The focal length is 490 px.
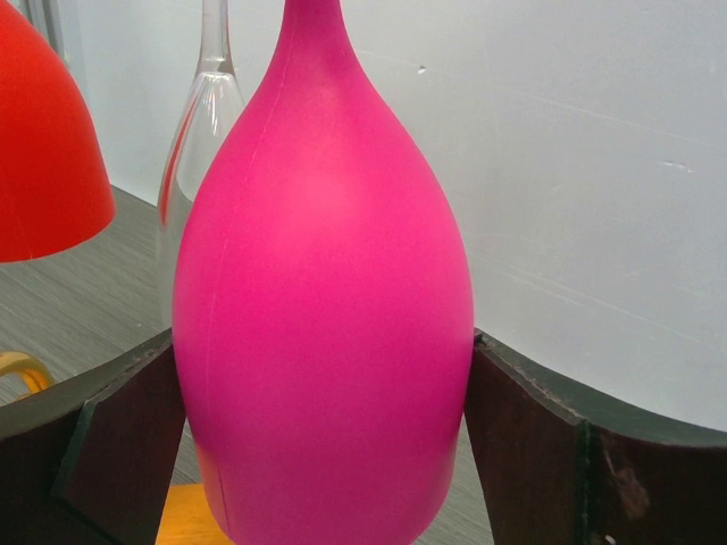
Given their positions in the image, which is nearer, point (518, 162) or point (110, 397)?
point (110, 397)

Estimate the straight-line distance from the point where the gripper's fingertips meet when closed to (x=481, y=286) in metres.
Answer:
0.333

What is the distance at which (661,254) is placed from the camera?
1.234 feet

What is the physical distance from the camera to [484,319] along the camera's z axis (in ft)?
1.546

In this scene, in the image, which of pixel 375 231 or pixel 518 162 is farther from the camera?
pixel 518 162

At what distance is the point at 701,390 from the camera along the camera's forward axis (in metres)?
0.402

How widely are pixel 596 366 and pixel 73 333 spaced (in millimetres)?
455

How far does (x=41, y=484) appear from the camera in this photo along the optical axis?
0.221 feet

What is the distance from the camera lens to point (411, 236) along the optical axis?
103 millimetres

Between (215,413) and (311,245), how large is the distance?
4.7 cm

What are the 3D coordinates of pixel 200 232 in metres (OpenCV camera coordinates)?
(-0.035, -0.009, 0.104)

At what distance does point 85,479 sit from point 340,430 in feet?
0.166

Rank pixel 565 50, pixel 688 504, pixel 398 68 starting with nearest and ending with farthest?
pixel 688 504
pixel 565 50
pixel 398 68

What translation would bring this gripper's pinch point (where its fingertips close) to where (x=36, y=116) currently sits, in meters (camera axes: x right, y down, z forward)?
(-0.120, -0.083, 0.041)

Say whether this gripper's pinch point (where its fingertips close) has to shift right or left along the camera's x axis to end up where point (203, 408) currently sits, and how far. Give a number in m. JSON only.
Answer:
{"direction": "left", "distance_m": 0.025}

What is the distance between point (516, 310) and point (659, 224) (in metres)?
0.133

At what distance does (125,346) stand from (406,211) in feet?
1.247

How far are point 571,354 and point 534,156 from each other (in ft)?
0.587

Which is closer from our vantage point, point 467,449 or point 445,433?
point 445,433

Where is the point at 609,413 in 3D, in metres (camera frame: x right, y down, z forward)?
(0.040, 0.023, 0.082)

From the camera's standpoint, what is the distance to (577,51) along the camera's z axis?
349 mm

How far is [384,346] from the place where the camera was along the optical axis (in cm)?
10.4

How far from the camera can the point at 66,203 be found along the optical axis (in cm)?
20.9

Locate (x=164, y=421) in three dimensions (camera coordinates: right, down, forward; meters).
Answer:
(-0.049, 0.037, 0.116)

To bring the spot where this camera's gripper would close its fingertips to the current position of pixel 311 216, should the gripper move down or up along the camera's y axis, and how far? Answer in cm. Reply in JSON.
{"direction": "up", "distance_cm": 3.1}

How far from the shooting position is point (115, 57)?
1.828 ft

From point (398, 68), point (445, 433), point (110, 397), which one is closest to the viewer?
point (110, 397)
